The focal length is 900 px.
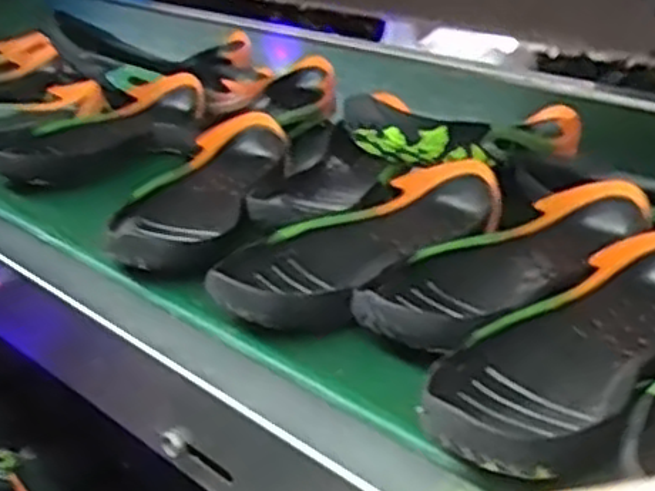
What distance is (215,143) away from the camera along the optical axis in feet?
2.500

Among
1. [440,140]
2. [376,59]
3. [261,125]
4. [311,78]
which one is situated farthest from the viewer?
[376,59]

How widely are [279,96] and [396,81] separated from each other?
274 mm

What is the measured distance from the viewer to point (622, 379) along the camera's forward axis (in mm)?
474

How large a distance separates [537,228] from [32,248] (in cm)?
37.5

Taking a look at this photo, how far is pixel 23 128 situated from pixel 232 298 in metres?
0.416

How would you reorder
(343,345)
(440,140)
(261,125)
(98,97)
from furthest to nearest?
(98,97)
(261,125)
(440,140)
(343,345)

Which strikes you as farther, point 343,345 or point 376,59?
point 376,59

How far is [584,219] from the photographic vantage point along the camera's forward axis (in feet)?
2.051

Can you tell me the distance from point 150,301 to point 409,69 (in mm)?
679

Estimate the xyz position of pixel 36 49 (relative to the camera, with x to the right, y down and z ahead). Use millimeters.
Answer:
(-334, -225, 1023)

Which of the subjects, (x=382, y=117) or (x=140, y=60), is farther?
(x=140, y=60)

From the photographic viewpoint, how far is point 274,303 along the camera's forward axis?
530mm

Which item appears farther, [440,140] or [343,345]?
[440,140]

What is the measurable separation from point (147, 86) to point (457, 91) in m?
0.473

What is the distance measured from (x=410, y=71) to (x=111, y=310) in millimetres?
703

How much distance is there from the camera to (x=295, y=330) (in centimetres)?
54.4

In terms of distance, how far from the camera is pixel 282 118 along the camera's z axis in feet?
2.850

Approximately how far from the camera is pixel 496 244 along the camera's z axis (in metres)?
0.613

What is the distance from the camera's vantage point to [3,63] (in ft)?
3.422

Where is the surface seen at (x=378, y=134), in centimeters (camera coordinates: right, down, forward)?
(3.8, -8.3, 67.4)

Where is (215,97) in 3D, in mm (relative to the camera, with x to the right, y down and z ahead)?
(-114, -151, 915)

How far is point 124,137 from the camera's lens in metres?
0.819
